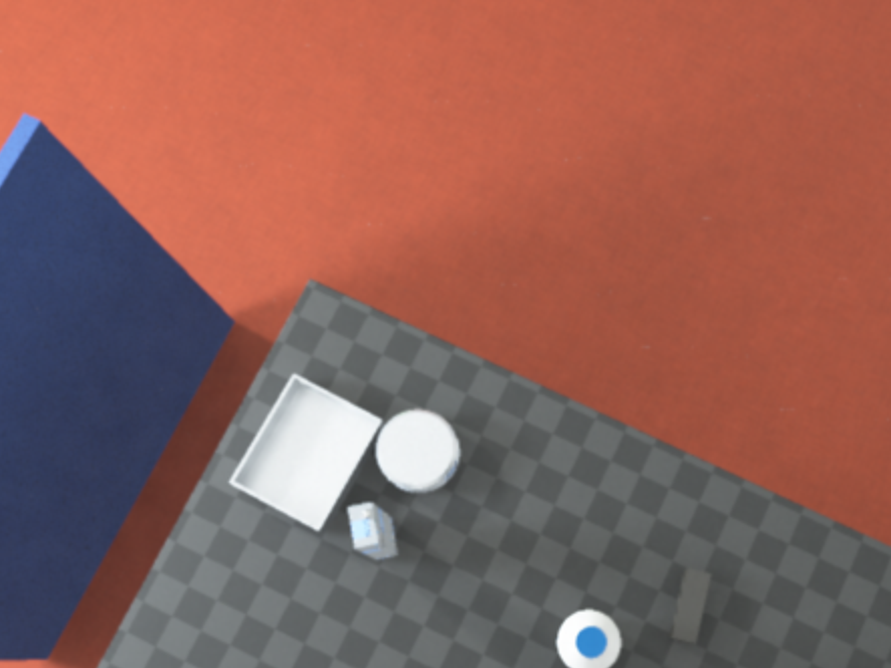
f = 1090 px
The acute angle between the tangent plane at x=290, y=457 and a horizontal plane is 0 deg.
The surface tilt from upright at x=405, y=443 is 90 deg.
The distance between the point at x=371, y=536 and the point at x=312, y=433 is 7.8 in.
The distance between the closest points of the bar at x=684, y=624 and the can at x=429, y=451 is 10.5 in.
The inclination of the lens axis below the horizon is 73 deg.
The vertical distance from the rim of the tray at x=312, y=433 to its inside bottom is 1.2 in.
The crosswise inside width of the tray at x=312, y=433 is 4.0 in.
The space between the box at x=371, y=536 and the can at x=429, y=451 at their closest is 1.3 in.
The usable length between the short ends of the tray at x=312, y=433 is 5.0 in.
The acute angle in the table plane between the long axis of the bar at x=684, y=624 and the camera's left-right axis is 74 deg.
